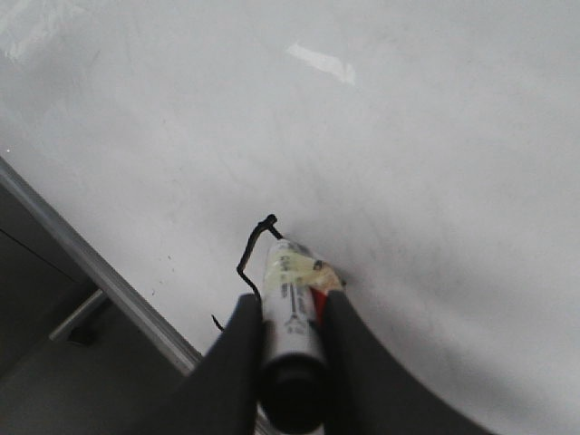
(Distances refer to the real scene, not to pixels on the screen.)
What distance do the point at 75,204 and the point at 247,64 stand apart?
0.188 m

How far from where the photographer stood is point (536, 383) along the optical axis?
16.0 centimetres

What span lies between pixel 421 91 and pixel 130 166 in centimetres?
18.6

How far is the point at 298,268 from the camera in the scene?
0.415 feet

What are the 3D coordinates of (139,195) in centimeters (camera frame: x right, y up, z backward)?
(-9.5, 0.8, -27.5)

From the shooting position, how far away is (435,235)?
171 millimetres

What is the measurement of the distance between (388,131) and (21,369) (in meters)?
1.444

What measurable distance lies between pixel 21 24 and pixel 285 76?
0.241 meters

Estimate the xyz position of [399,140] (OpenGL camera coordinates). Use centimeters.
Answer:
(4.1, 2.6, -17.3)

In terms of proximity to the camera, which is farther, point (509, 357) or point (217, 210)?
point (217, 210)

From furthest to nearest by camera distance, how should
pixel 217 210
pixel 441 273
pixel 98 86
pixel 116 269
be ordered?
pixel 116 269 > pixel 98 86 > pixel 217 210 > pixel 441 273

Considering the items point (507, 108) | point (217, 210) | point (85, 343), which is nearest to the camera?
point (507, 108)

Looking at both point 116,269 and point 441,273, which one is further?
point 116,269

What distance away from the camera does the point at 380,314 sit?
0.630 ft

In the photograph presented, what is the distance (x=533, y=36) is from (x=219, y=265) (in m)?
0.178

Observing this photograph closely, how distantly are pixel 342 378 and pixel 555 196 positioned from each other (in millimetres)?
107

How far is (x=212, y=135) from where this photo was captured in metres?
0.231

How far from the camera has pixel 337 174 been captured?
0.629 ft

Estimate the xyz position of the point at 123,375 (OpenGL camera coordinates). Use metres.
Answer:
(-0.470, -0.464, -1.238)

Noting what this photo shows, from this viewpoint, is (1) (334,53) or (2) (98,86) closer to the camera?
(1) (334,53)

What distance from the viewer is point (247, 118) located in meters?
0.215

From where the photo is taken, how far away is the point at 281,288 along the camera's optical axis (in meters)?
0.114

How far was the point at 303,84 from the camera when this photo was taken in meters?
0.194
